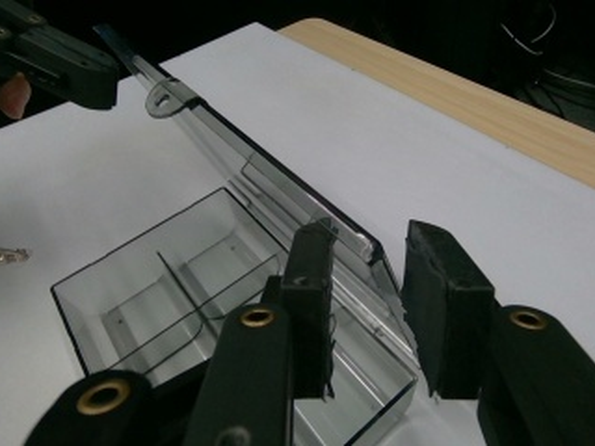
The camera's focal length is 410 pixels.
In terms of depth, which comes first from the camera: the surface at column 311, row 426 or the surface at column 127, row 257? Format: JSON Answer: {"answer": "surface at column 311, row 426"}
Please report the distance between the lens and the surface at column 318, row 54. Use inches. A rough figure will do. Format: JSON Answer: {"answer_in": 19}
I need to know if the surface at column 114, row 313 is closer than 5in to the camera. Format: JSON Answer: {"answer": false}
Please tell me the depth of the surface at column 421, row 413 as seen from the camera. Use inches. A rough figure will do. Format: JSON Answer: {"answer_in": 8}
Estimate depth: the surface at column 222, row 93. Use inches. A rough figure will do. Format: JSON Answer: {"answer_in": 18}
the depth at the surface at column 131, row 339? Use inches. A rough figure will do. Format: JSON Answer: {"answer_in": 11}
